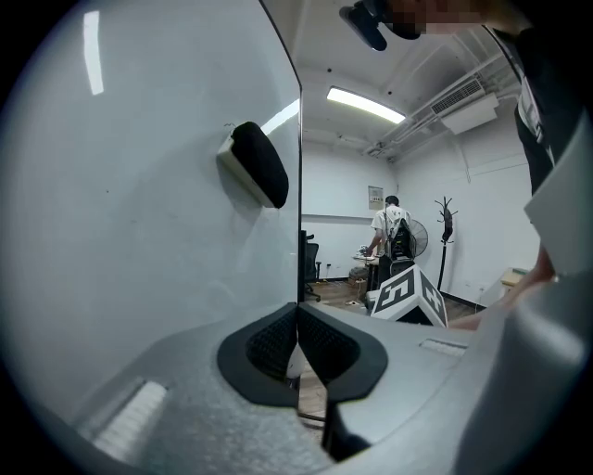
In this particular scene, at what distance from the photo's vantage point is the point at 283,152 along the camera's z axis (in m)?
0.290

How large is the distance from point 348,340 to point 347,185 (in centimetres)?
320.4

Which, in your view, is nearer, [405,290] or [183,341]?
[183,341]

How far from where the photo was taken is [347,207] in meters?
2.872

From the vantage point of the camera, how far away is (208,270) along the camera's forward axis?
4.68 inches

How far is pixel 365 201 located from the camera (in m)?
2.910

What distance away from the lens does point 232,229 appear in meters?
0.151

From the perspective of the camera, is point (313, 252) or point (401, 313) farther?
point (313, 252)

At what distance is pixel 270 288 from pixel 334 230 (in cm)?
278.3

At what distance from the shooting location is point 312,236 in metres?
2.743

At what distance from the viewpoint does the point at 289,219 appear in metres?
0.337

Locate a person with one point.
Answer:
(393, 232)

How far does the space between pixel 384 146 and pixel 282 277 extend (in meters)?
3.469

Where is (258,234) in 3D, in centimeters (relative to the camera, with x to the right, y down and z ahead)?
(-5.7, -0.2, 20.8)

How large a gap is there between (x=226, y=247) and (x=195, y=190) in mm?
67

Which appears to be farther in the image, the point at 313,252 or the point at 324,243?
the point at 324,243

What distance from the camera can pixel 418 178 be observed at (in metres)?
2.385

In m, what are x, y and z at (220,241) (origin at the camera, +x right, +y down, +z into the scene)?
(-0.079, 0.007, 0.133)
